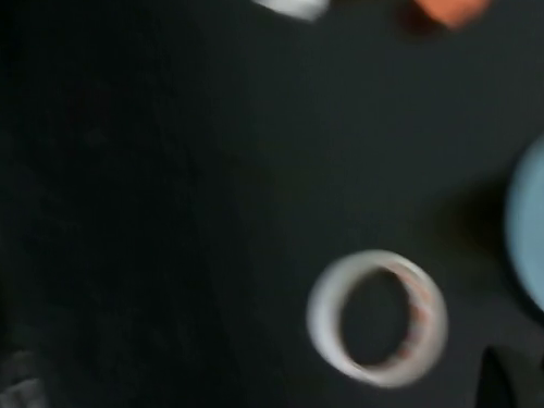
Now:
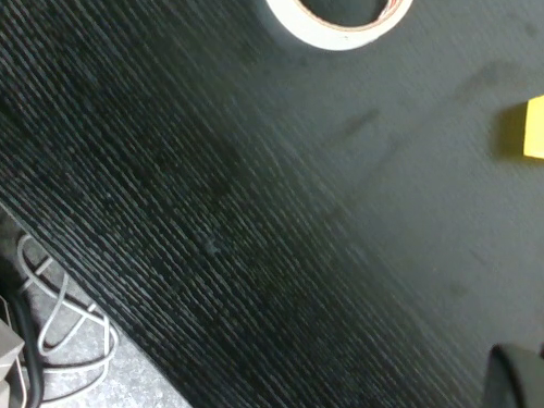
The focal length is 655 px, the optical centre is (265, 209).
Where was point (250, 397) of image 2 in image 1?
out of view
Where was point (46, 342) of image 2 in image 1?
out of view
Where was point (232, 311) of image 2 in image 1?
out of view
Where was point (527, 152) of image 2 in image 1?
out of view
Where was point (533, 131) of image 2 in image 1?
out of view
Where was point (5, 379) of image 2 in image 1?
out of view
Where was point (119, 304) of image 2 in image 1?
out of view
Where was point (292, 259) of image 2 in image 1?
out of view
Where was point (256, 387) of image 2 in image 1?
out of view
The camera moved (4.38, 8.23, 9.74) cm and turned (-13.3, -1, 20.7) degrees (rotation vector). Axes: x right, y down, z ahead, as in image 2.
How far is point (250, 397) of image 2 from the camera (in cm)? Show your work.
Match in image 1: out of view, so can't triangulate
Depth ~ 37.5 cm
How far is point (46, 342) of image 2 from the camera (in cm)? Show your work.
Match in image 1: out of view, so can't triangulate
Depth ~ 111.4 cm
